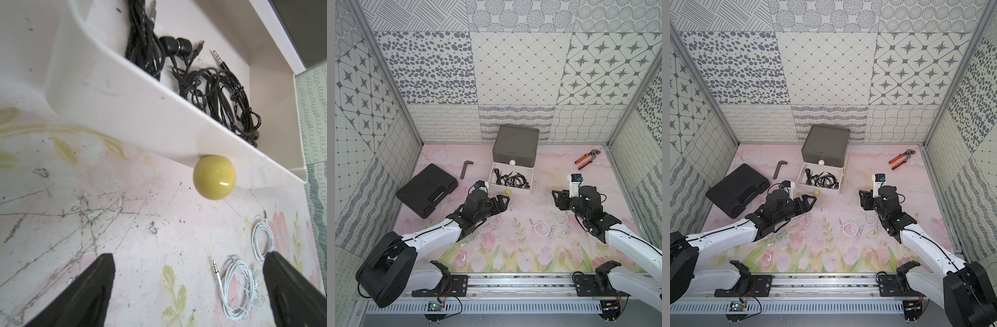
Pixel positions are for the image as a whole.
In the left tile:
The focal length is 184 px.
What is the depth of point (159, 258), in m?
0.20
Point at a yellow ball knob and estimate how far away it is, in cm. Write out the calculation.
Position in the image: (214, 176)
Edges: (212, 200), (216, 155)
Apparent span = sqrt((216 - 212)**2 + (200 - 155)**2) = 45 px
True span ~ 2.8 cm
Distance = focal length * true span / apparent span = 184 * 2.8 / 45 = 11.4 cm
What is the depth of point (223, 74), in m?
0.20
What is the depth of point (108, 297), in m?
0.09
